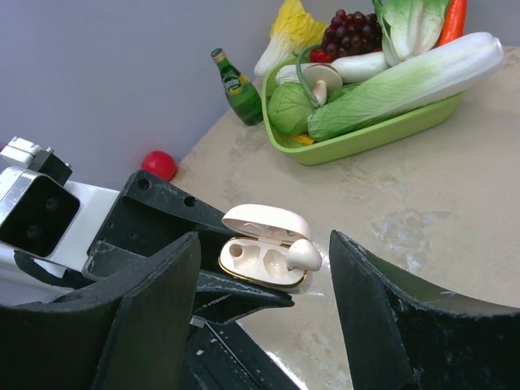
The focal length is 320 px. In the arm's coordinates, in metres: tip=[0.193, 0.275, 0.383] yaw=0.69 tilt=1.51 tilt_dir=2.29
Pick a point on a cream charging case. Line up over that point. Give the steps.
Cream charging case: at (253, 257)
Going straight down, the gripper lands at: (284, 261)
Gap right in the picture: about -0.018 m
Gap up in the picture: about 0.005 m
Picture right, in the arm's axes = (cos(yaw), sin(yaw)) = (cos(0.69), sin(0.69)) = (0.771, 0.637)
Picture up, in the arm's axes = (-sin(yaw), cos(yaw)) = (-0.637, 0.771)
Move = gap right * picture right + gap up * picture up = -0.018 * (0.771, 0.637) + 0.005 * (-0.637, 0.771) = (-0.017, -0.008) m
Goal = tip + move = (0.193, 0.275) + (-0.017, -0.008) = (0.176, 0.267) m
Length of the move = sqrt((-0.017)^2 + (-0.008)^2) = 0.019 m
Already lined up (within 0.02 m)? 0.019 < 0.02, so yes
